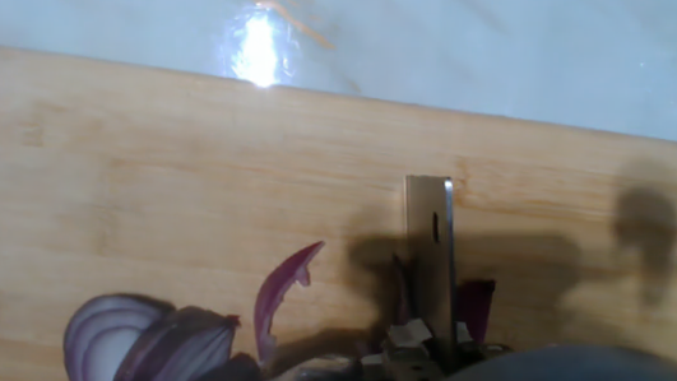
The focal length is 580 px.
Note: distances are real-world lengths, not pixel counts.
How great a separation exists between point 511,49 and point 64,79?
188 millimetres

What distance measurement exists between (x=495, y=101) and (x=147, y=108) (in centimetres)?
14.9

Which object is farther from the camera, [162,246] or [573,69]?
[573,69]

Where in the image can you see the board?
(139, 167)

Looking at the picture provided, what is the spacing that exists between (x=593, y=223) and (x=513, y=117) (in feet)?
0.186

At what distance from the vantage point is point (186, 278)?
0.237 meters

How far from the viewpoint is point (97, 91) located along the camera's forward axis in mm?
230

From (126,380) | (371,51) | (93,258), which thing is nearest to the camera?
(126,380)

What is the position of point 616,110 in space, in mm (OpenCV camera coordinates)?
(124, -36, 262)

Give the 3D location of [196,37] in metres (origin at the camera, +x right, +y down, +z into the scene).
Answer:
(-0.061, -0.066, 0.250)

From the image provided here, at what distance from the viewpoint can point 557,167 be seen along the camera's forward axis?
0.797ft

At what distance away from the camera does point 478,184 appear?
24.1cm

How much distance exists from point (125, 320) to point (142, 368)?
26mm

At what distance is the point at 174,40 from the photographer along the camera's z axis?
0.817 feet

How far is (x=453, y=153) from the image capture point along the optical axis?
240 millimetres

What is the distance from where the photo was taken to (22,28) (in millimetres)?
245

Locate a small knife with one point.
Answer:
[431, 251]

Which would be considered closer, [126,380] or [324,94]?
[126,380]

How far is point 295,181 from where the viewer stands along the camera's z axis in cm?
23.7
